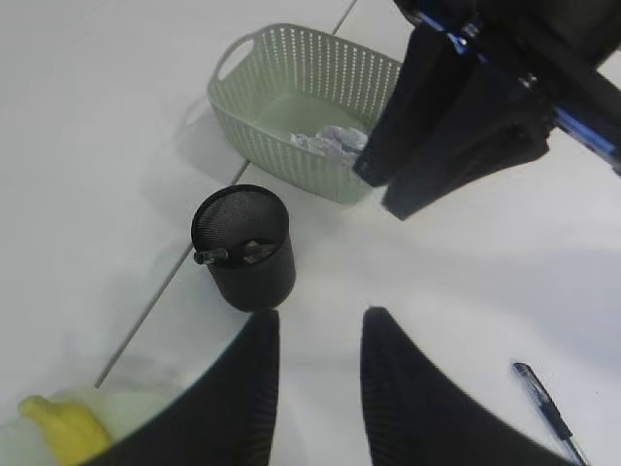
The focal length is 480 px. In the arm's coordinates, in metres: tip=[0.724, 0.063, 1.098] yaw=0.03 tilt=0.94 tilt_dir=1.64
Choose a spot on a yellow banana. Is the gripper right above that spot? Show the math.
Yellow banana: at (74, 436)
Spot straight below the gripper: below the image
Offset right in the image ≈ -0.199 m
Offset up in the image ≈ 0.017 m
Image right, in the arm's axes = (cos(yaw), sin(yaw)) = (cos(0.03), sin(0.03)) = (1.000, 0.030)
Image up, in the arm's axes = (-sin(yaw), cos(yaw)) = (-0.030, 1.000)
Move = offset right · image right + offset up · image up = -0.199 · (1.000, 0.030) + 0.017 · (-0.030, 1.000) = (-0.200, 0.011) m
Goal = tip + move = (0.724, 0.063) + (-0.200, 0.011) = (0.524, 0.074) m
Distance to move = √((-0.200)² + 0.011²) = 0.200 m
Lined up (within 0.02 m)? 0.200 ≥ 0.02, so no
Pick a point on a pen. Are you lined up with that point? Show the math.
Pen: at (544, 402)
Spot straight below the gripper: below the image
Offset right in the image ≈ 0.178 m
Offset up in the image ≈ 0.051 m
Image right, in the arm's axes = (cos(yaw), sin(yaw)) = (cos(0.03), sin(0.03)) = (1.000, 0.030)
Image up, in the arm's axes = (-sin(yaw), cos(yaw)) = (-0.030, 1.000)
Move = offset right · image right + offset up · image up = 0.178 · (1.000, 0.030) + 0.051 · (-0.030, 1.000) = (0.176, 0.056) m
Goal = tip + move = (0.724, 0.063) + (0.176, 0.056) = (0.900, 0.119) m
Distance to move = √(0.176² + 0.056²) = 0.185 m
Lined up (within 0.02 m)? 0.185 ≥ 0.02, so no
